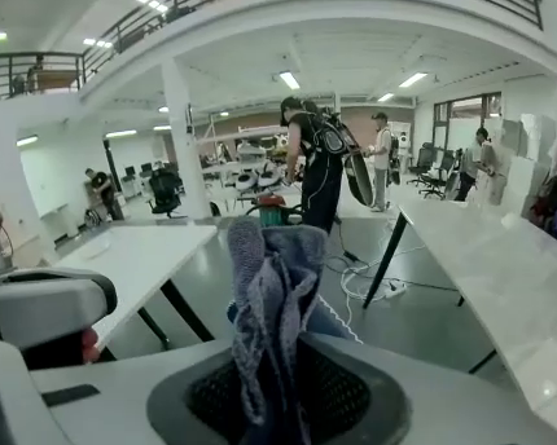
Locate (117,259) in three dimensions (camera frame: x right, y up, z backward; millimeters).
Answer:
(-565, -118, -571)

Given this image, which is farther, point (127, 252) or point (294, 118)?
point (294, 118)

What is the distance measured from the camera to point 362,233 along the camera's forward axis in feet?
6.927

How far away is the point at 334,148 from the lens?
136.6 cm

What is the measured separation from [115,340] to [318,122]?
2.202 m

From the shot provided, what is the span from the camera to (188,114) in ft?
8.172

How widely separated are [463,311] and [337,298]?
0.922m

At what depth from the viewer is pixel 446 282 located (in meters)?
1.213

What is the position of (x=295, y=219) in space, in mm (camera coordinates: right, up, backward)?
(226, 44, -2534)

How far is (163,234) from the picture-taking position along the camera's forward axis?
2.369ft

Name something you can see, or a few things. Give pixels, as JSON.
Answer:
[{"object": "cloth", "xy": [271, 268]}]

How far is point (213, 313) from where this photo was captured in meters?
1.334

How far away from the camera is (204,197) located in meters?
2.999

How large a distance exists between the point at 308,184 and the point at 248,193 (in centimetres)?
143.4

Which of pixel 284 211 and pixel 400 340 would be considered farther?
pixel 284 211

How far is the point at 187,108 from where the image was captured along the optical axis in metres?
2.462

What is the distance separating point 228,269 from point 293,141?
1.277 m

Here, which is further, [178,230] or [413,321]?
[413,321]
